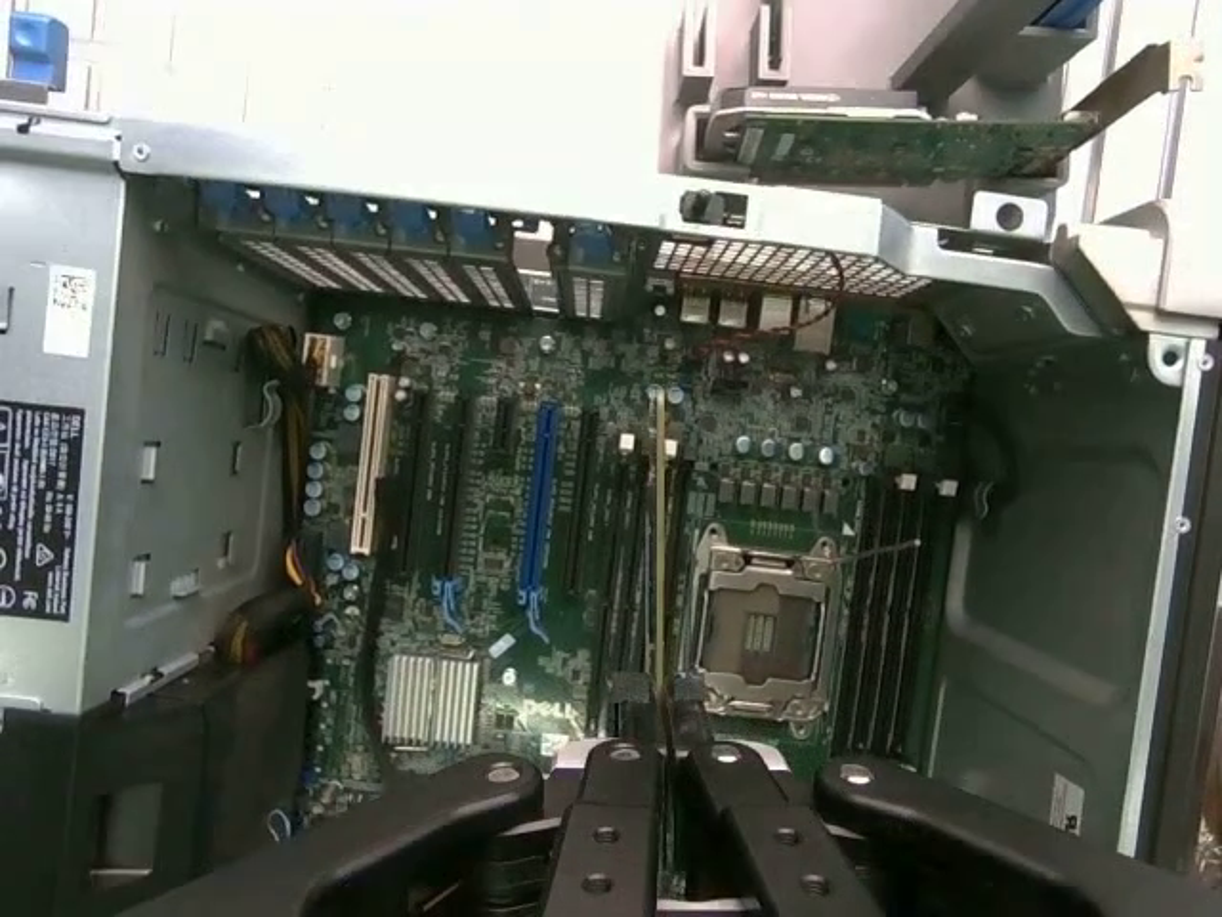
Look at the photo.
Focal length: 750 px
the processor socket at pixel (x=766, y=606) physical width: 68 mm
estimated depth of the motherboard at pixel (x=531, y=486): 366 mm
